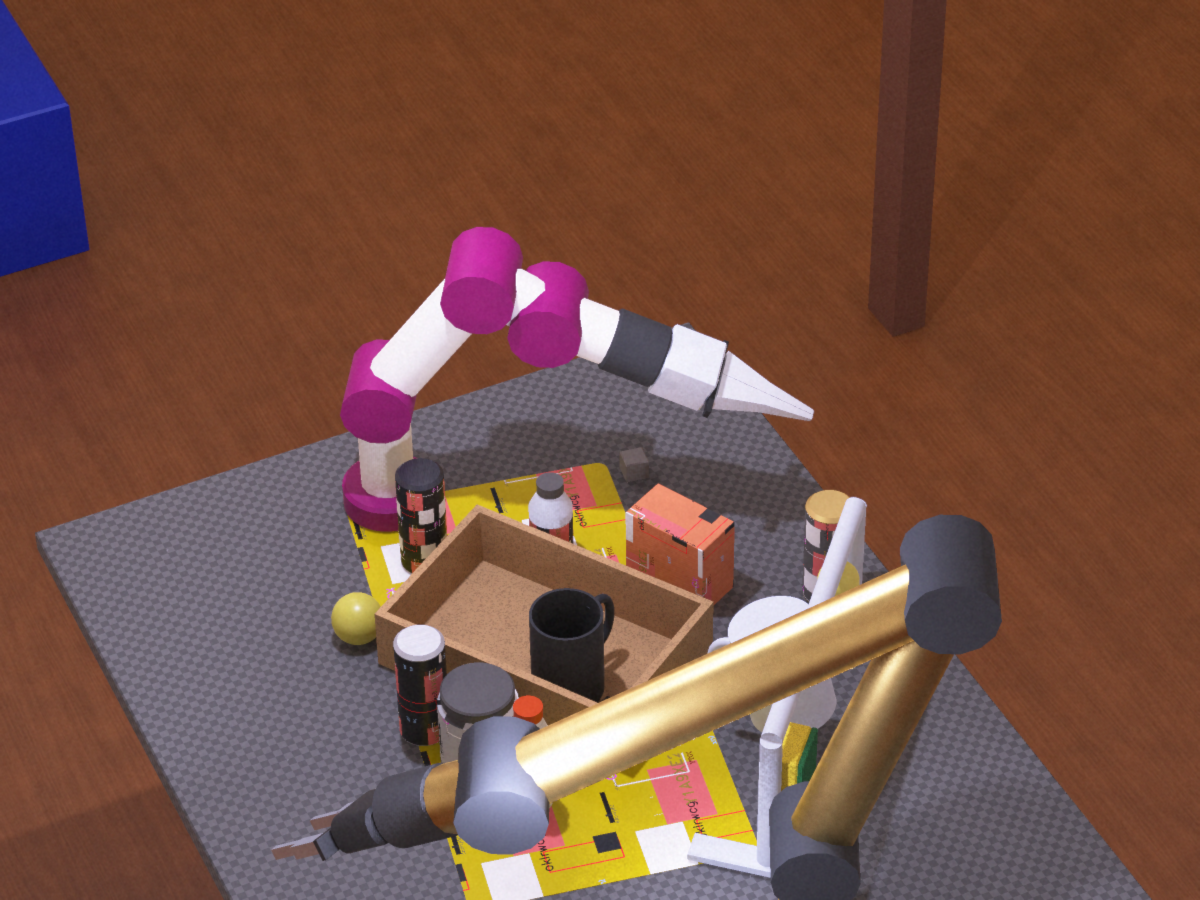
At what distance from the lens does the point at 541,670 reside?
356.5 centimetres

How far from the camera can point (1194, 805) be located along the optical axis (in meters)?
4.385

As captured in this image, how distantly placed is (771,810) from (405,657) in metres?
0.445

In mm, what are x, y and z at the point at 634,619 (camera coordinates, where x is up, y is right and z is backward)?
(-184, 37, -3687)

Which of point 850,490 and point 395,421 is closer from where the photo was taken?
point 395,421

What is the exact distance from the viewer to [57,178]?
16.934ft

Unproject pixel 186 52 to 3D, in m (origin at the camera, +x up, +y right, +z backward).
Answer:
(0.664, -0.691, -5.674)

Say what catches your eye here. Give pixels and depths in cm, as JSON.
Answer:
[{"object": "mug", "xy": [570, 639], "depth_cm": 352.1}, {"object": "can", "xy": [420, 510], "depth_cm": 368.7}]

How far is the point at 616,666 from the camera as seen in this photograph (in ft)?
11.954

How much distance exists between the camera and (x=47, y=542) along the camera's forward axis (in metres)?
3.805

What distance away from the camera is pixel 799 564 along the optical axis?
376.5 centimetres

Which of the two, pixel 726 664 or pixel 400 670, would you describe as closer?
pixel 726 664

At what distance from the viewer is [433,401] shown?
16.402 ft

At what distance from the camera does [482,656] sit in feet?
11.666

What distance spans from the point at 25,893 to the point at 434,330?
110.3cm

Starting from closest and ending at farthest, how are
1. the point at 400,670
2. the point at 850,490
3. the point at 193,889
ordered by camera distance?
the point at 400,670
the point at 193,889
the point at 850,490

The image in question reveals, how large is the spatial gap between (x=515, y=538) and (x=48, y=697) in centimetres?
108.5

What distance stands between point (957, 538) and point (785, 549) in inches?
31.63
